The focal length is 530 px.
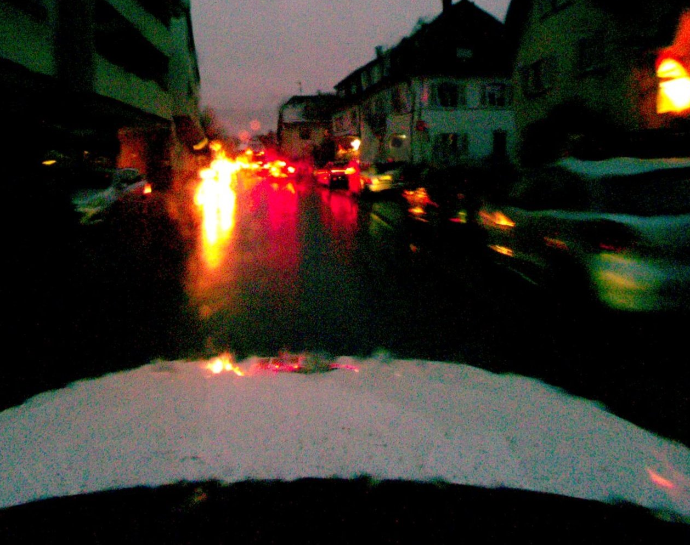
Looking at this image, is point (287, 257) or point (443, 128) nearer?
point (287, 257)

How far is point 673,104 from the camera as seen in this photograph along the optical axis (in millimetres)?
12651

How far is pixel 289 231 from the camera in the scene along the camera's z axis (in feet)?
36.9

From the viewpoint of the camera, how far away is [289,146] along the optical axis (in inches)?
2663

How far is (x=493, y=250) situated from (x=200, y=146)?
2340 inches

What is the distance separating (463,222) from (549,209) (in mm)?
4199

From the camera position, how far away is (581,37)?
1724 cm

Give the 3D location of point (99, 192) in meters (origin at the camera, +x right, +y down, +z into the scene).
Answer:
(-5.81, -1.78, 11.93)

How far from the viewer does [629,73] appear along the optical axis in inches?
595

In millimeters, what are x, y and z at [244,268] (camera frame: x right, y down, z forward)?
(-1446, -53, 7530)

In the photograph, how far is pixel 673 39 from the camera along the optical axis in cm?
1184

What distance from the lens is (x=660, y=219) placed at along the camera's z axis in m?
4.23

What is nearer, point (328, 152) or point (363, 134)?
point (363, 134)

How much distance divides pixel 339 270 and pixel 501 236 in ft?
7.44

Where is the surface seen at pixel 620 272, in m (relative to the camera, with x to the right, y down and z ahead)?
(2.03, -0.04, 4.31)

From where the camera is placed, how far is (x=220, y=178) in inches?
1625

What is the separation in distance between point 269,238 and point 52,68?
737 cm

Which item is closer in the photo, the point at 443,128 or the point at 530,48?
the point at 530,48

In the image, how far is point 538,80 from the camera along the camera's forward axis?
21.6 m

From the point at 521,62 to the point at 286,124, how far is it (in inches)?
1907

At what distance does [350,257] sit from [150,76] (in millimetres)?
19612

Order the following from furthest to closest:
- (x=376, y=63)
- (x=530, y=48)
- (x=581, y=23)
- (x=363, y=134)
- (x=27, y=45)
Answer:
(x=363, y=134), (x=376, y=63), (x=530, y=48), (x=581, y=23), (x=27, y=45)

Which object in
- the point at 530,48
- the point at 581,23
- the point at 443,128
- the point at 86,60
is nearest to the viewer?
the point at 86,60
